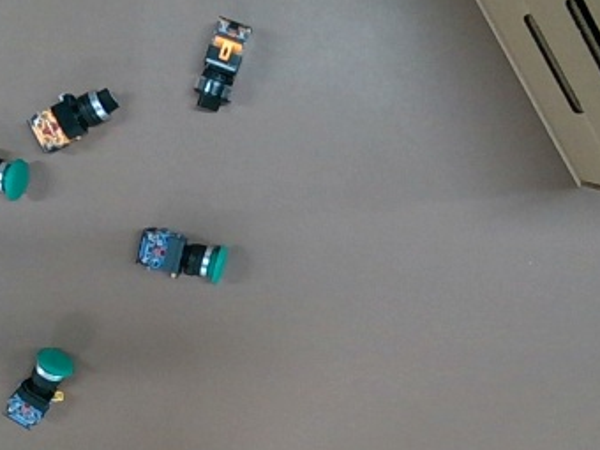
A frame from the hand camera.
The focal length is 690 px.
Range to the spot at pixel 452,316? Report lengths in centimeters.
Around 66.6 cm.
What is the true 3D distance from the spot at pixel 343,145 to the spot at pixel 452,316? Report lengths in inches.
Around 7.7 in.
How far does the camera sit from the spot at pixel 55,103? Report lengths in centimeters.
Around 61.7 cm.
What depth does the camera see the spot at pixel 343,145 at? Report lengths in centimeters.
Around 63.6 cm.
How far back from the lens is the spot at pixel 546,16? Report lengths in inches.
Around 20.4 in.
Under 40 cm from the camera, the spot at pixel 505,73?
No.
